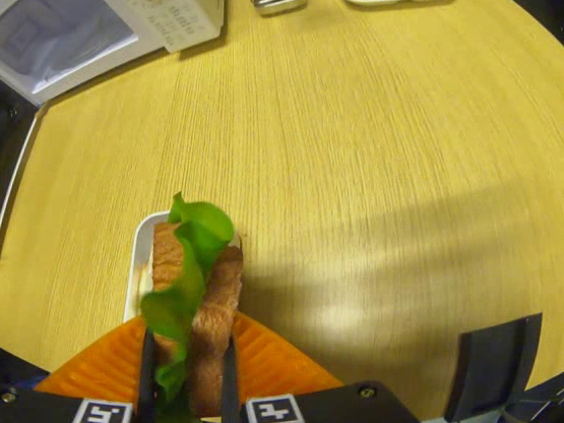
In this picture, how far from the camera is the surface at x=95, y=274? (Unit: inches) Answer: Estimated at 11 inches.
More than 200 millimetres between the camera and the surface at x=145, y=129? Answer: yes
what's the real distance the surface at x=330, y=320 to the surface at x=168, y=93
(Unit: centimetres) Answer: My estimate is 33 centimetres.
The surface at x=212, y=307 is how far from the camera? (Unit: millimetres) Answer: Maybe 123 millimetres.
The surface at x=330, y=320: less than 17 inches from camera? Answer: yes
